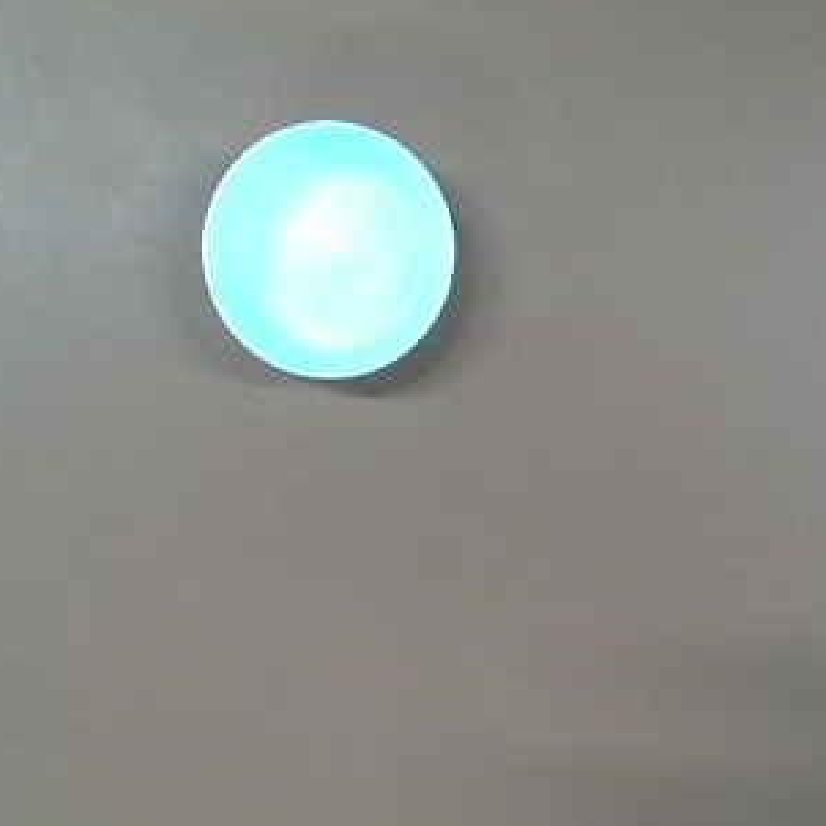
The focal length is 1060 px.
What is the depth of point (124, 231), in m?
0.545
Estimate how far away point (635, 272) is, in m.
0.543
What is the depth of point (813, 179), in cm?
53.4
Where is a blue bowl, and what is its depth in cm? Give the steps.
Location: (329, 233)
Endpoints: (329, 121), (329, 378)
Span in the image = 378 - 121 = 257 px
True span: about 12.2 cm
Depth = focal length * true span / span in the image = 1060 * 12.2 / 257 = 50.3 cm
